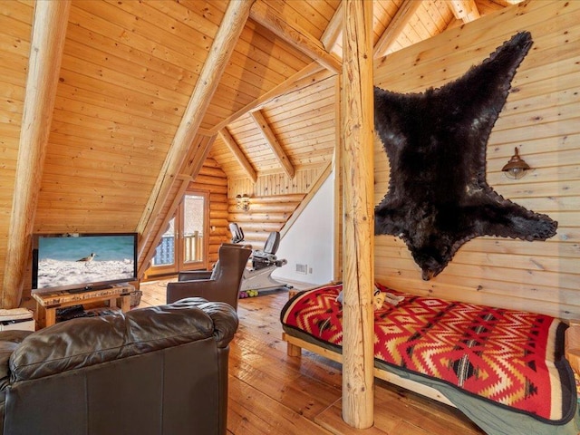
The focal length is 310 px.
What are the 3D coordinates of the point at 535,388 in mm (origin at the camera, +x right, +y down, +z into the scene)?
(1259, 878, 1593)

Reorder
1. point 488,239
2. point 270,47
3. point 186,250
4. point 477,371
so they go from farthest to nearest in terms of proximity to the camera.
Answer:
point 186,250 → point 270,47 → point 488,239 → point 477,371

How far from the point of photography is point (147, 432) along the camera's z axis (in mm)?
1231

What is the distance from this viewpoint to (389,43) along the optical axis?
15.0ft

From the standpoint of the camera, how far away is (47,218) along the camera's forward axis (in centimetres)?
343

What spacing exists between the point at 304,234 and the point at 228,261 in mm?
2357

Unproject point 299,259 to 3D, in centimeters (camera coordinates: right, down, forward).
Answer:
(18, 80, 591)

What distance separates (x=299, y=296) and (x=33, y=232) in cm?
298

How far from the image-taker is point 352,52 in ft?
6.22

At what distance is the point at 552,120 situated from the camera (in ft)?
8.51

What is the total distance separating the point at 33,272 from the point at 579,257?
5155 millimetres

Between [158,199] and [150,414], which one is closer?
[150,414]

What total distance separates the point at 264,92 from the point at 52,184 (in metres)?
2.59

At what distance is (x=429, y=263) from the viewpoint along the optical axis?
321cm

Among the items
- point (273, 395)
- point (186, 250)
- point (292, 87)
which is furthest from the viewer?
point (186, 250)

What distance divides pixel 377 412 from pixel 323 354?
577 mm

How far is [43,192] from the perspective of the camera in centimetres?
317

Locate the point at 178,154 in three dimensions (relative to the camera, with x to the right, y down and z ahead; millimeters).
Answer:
(-1292, -727, 3578)

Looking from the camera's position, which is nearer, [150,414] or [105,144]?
[150,414]

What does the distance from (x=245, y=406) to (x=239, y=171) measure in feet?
20.1

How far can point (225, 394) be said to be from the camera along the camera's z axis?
146 centimetres

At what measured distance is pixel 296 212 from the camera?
239 inches

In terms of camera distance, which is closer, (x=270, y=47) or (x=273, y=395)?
(x=273, y=395)
